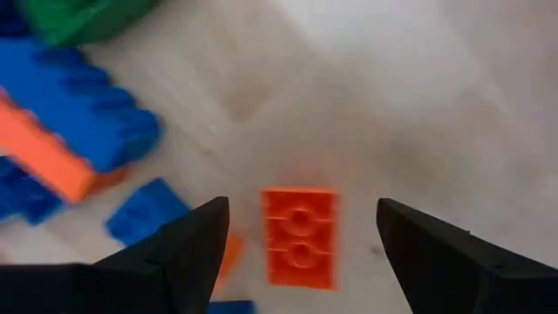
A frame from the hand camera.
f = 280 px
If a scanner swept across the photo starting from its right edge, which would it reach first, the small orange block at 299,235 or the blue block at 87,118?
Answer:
the small orange block
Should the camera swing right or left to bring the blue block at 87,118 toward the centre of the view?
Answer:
left
